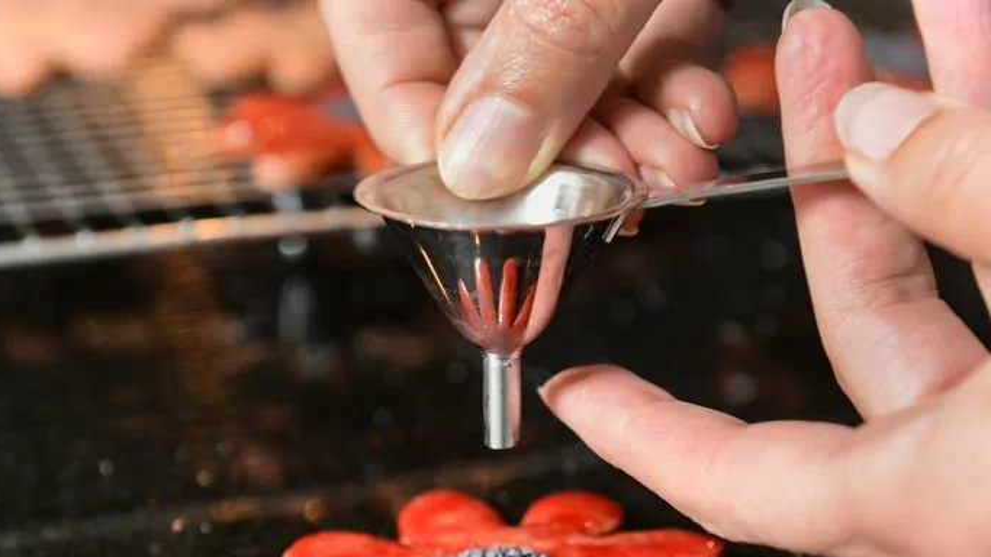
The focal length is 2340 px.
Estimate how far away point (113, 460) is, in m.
0.423
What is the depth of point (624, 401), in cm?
33.4
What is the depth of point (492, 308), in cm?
33.0
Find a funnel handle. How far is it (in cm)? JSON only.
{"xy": [747, 183], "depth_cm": 31.6}
